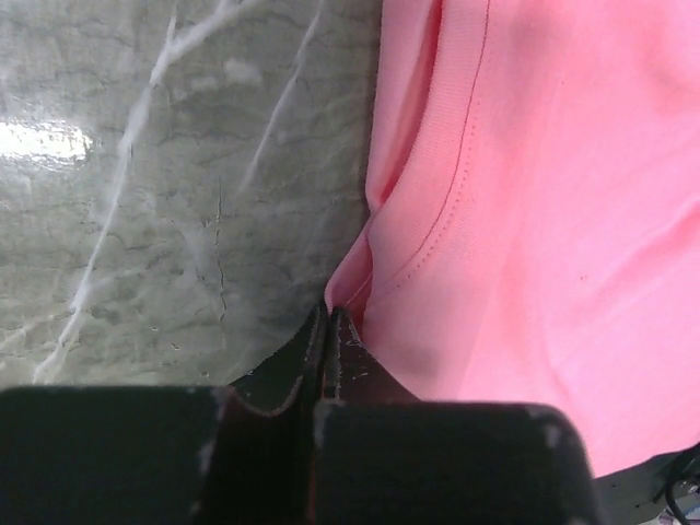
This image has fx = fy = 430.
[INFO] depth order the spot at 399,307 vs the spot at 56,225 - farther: the spot at 399,307
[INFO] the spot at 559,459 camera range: 31 millimetres
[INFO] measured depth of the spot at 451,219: 146 millimetres
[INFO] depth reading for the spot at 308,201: 129 millimetres
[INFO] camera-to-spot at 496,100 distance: 132 millimetres
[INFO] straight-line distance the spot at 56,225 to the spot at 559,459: 121 millimetres
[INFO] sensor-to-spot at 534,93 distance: 135 millimetres
